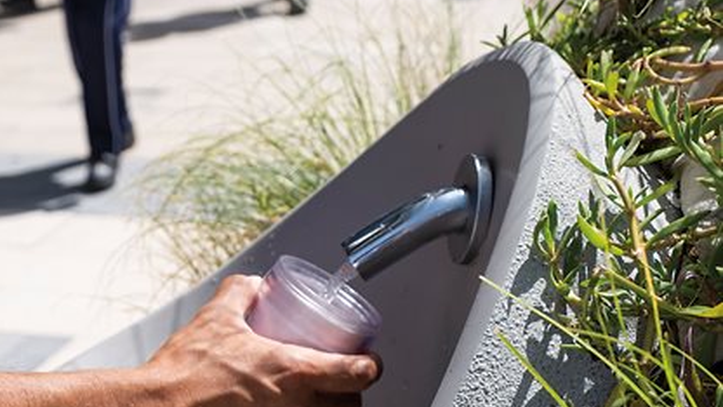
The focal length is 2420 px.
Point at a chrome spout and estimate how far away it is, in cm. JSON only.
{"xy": [430, 221], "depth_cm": 144.5}
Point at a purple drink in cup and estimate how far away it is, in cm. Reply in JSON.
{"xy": [291, 324], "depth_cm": 142.5}
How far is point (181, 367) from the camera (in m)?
1.412
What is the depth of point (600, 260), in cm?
129.5
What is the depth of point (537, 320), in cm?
129.4
